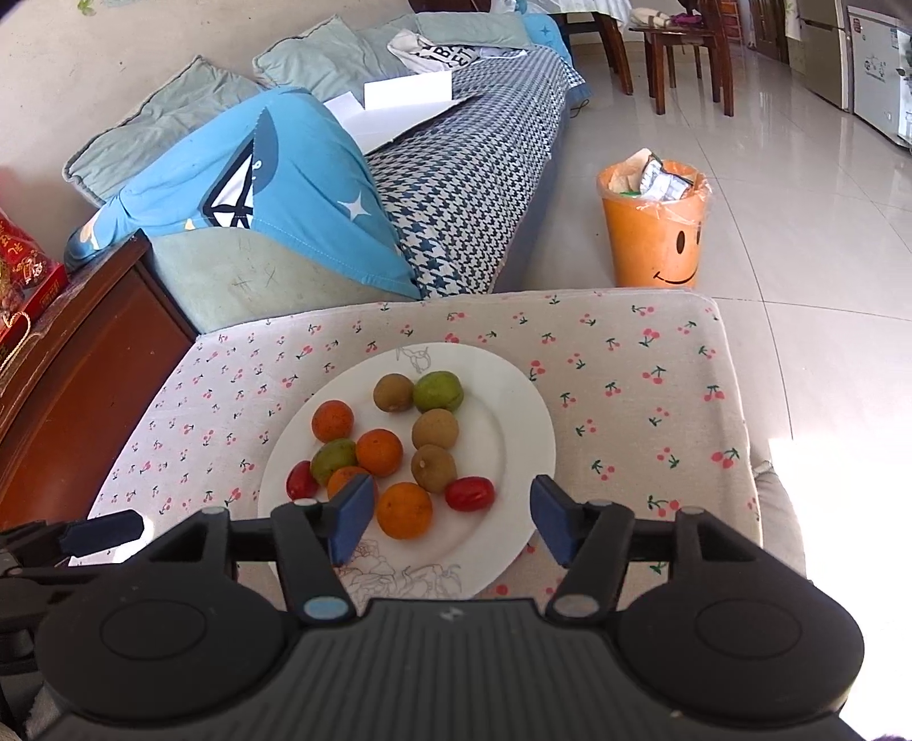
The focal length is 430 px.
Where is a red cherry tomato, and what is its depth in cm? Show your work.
Location: (470, 492)
Edge pixels: (444, 494), (495, 494)
Span in pixels = 495 - 444 = 51 px
Real span ≈ 2.8 cm
Distance = focal length · real span / span in pixels = 430 · 2.8 / 51 = 23.6 cm
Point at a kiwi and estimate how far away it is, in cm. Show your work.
Location: (432, 464)
Edge pixels: (416, 451), (448, 483)
Span in pixels = √((448 - 416)² + (483 - 451)²) = 45 px
Real span ≈ 2.6 cm
Distance = focal length · real span / span in pixels = 430 · 2.6 / 45 = 24.8 cm
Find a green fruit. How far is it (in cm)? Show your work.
Location: (438, 389)
Edge pixels: (413, 391), (463, 391)
Span in pixels = 463 - 413 = 50 px
Real span ≈ 3.3 cm
Distance = focal length · real span / span in pixels = 430 · 3.3 / 50 = 28.4 cm
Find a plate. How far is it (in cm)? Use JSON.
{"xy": [505, 443], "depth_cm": 25.3}
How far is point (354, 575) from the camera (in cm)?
22.4
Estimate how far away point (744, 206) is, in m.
0.872
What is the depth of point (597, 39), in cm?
249.0
